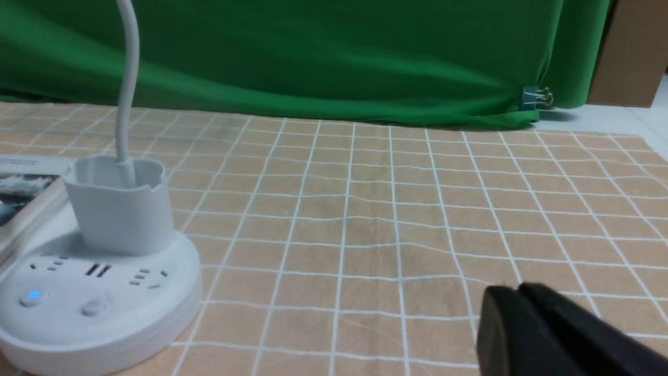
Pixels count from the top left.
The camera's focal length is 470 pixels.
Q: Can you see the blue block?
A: No.
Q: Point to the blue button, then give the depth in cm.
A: (32, 295), 30.3 centimeters
